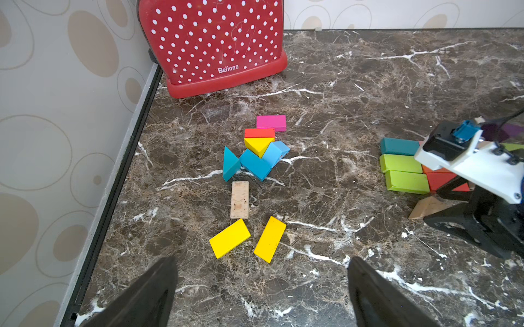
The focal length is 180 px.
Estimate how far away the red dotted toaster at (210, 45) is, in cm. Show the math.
Real span ≈ 24.6 cm
Edge pixels: (151, 49), (282, 42)
Span in pixels = √((282 − 151)² + (49 − 42)²) = 131 px
Distance = focal length × real span / span in pixels = 180 × 24.6 / 131 = 33.8 cm
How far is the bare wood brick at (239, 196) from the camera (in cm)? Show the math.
Real span ≈ 6.0 cm
Edge pixels: (239, 218), (240, 181)
Span in pixels = √((240 − 239)² + (218 − 181)²) = 37 px
Distance = focal length × real span / span in pixels = 180 × 6.0 / 37 = 29.2 cm
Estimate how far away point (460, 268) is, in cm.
27.1
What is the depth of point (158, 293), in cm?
8.0
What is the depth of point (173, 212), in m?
0.33
